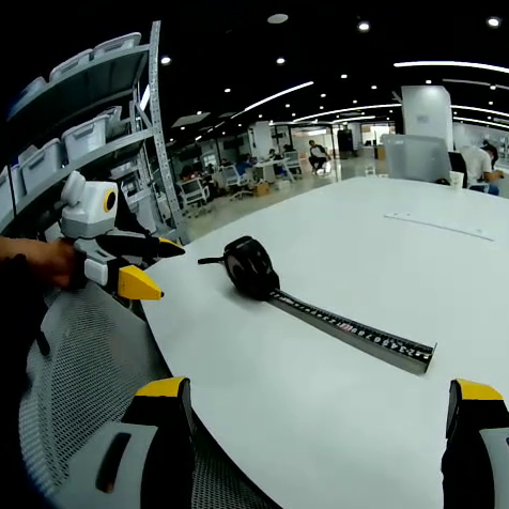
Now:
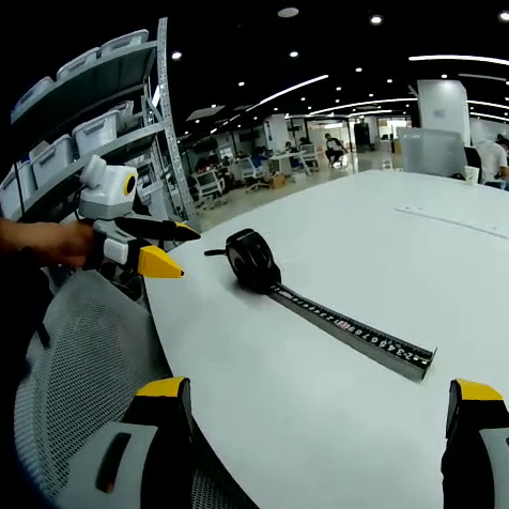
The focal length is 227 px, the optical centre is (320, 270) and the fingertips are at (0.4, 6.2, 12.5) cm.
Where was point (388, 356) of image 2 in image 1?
[391, 353]
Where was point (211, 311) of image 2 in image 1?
[209, 318]
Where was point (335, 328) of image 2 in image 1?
[337, 330]
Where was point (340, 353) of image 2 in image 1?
[342, 353]
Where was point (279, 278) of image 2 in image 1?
[278, 284]
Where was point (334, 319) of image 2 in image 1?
[336, 322]
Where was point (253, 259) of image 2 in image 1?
[253, 266]
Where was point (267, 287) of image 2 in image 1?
[267, 293]
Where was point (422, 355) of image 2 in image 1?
[424, 351]
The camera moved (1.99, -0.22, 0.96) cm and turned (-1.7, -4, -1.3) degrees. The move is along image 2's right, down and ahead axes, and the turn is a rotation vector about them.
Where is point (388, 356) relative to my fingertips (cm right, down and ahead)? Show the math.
In image 1: (391, 353)
Lens distortion: small
Without the rotation = (391, 353) rotated by (1.7, 4, 1.3) degrees = (406, 349)
Disparity in x = 406 - 388 = 18 px
Pixels from centre = 406 - 320 = 86 px
Depth = (focal length · move right - pixels from centre · move ahead) / disparity = (227 · 1.99 - 86 · 0.96) / 18 = (451.73 - 82.56) / 18 = 369.17 / 18 = 20.5 cm
Right of the camera ≈ 6.7 cm
Down from the camera ≈ 8.5 cm
From the fingertips = (right, down, depth) - fingertips = (6.7, 8.5, 20.5) - (0.4, 6.2, 12.5) = (6.3, 2.3, 8.0) cm
Between the fingers? no
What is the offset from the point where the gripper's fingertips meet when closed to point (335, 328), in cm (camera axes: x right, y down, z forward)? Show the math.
In image 1: (337, 330)
Lens distortion: small
Without the rotation = (337, 330) rotated by (1.7, 4, 1.3) degrees = (352, 324)
Disparity in x = 352 - 335 = 17 px
Pixels from centre = 352 - 320 = 32 px
Depth = (focal length · move right - pixels from centre · move ahead) / disparity = (227 · 1.99 - 32 · 0.96) / 17 = (451.73 - 30.72) / 17 = 421.01 / 17 = 24.8 cm
Right of the camera ≈ 1.6 cm
Down from the camera ≈ 6.6 cm
From the fingertips = (right, down, depth) - fingertips = (1.6, 6.6, 24.8) - (0.4, 6.2, 12.5) = (1.2, 0.4, 12.3) cm
Between the fingers? no
